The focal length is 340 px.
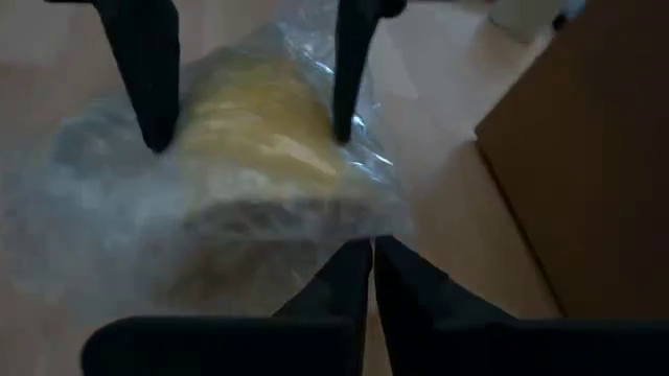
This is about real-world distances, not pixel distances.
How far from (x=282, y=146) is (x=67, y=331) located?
0.119 metres

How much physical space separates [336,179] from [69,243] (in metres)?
0.128

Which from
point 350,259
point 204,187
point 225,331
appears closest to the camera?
point 225,331

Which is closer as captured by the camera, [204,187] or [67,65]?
[204,187]

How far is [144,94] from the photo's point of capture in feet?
0.445

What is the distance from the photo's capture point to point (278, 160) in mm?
127

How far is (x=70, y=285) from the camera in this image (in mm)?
147

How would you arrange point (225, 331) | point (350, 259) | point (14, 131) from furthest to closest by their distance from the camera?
1. point (14, 131)
2. point (350, 259)
3. point (225, 331)

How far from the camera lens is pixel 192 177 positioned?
128mm

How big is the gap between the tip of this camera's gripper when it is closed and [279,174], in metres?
0.042

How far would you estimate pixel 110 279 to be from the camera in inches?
5.68

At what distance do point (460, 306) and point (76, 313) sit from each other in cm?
16.0

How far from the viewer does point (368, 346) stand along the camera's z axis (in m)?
0.176

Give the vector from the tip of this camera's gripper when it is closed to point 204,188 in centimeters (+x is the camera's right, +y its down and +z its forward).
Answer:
(-5.8, -1.9, 1.5)

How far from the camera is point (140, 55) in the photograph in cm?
13.2

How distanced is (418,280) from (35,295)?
0.166m

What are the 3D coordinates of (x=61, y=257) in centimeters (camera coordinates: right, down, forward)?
(-12.4, 3.1, 15.2)

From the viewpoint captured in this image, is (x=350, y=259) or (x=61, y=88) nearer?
(x=350, y=259)

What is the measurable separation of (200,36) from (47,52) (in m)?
0.109

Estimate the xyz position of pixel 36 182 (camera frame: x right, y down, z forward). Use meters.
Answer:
(-0.150, -0.004, 0.169)

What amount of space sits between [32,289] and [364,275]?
6.11 inches

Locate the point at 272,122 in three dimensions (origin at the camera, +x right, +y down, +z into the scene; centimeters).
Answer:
(-2.4, -2.6, 13.3)

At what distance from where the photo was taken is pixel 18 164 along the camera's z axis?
176 millimetres

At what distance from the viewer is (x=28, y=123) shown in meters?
0.194

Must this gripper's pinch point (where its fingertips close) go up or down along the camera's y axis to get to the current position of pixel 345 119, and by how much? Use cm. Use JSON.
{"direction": "up", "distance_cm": 4.7}

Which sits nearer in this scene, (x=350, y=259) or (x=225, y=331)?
(x=225, y=331)

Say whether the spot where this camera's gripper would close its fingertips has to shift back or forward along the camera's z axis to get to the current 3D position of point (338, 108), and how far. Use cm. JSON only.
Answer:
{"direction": "forward", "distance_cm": 3.0}
